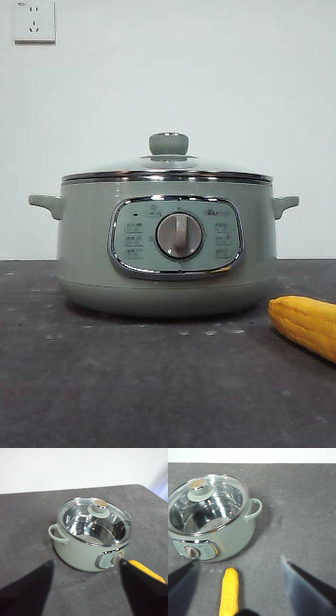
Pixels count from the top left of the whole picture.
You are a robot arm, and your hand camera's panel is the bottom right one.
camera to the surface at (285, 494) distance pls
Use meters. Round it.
0.66
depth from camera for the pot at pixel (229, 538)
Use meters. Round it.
0.44
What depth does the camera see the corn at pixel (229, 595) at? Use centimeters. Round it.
41
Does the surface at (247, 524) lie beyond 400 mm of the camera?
Yes
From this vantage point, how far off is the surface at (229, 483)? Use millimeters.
523
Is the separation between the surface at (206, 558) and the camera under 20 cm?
No
